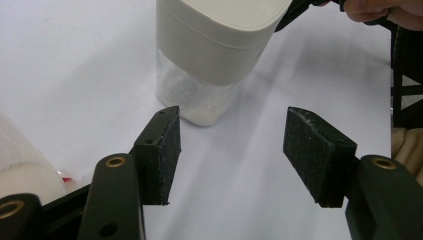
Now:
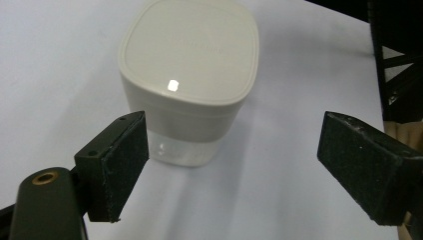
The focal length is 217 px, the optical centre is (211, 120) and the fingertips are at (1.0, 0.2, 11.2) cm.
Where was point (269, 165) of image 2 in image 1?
[277, 137]
